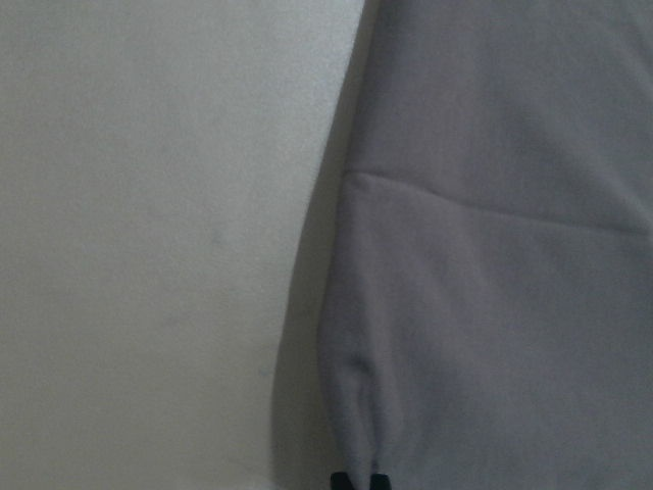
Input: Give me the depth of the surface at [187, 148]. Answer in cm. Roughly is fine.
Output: I'd estimate 15cm.
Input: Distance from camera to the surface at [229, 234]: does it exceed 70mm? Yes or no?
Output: Yes
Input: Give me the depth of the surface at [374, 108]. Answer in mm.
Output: Somewhere near 174mm.
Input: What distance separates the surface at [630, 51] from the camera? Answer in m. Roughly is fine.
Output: The depth is 0.23m.
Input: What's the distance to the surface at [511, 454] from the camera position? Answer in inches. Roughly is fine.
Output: 7in, roughly.
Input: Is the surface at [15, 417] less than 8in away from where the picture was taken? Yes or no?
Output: Yes
